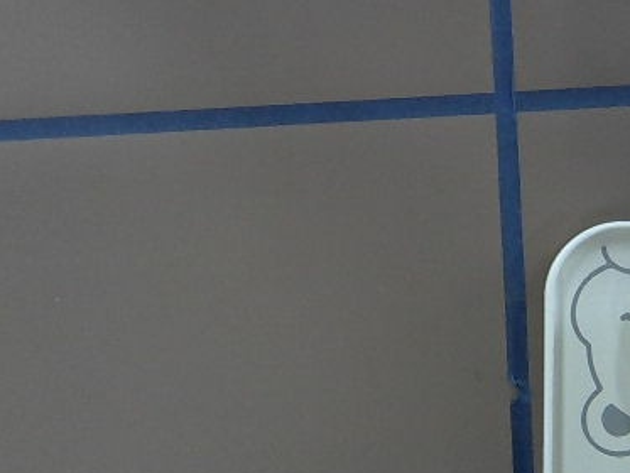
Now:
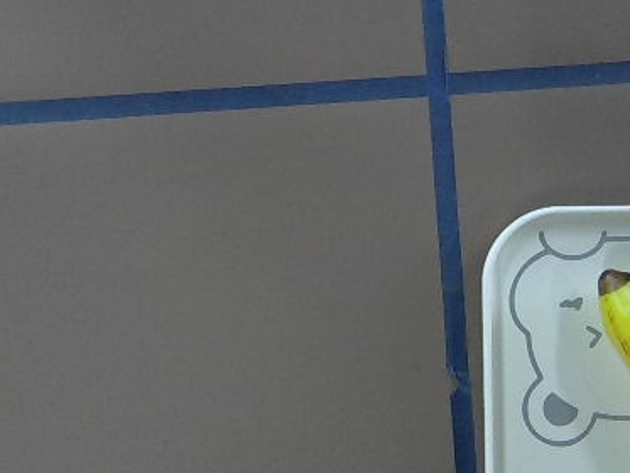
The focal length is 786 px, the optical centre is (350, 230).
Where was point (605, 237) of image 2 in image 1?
out of view
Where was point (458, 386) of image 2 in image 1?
[519, 394]
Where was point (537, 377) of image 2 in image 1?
[597, 388]
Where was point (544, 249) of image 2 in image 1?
[606, 262]
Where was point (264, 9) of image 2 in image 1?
[339, 28]
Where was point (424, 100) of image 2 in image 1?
[492, 117]
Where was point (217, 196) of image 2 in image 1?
[290, 206]
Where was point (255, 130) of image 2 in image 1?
[328, 144]
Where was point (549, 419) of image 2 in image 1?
[608, 429]
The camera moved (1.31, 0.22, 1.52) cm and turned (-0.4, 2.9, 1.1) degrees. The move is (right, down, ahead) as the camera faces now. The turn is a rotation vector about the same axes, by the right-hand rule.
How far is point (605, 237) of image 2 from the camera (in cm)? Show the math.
Same point in image 1: out of view, so can't triangulate
Depth ≈ 36.1 cm
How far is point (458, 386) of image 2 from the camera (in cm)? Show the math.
Same point in image 1: (519, 394)
Lens distortion: small
Corrected for the turn = (519, 394) rotated by (0.4, -2.9, -1.1) degrees = (481, 384)
Shift in x = 481 - 458 = 23 px
Pixels from centre = 481 - 350 = 131 px
Depth = (focal length * move right - pixels from centre * move ahead) / shift = (786 * 1.31 - 131 * 1.52) / 23 = (1029.66 - 199.12) / 23 = 830.54 / 23 = 36.1 cm
